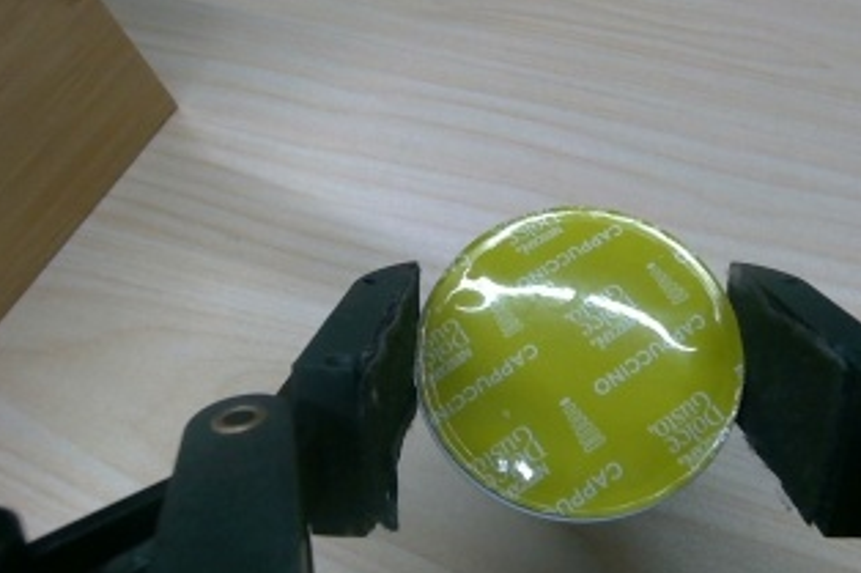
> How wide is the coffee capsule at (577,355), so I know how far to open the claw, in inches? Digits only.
1.8
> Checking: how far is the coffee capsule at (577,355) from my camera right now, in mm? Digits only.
84
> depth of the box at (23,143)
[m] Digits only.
0.163
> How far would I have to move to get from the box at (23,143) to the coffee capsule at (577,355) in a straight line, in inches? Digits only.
6.8
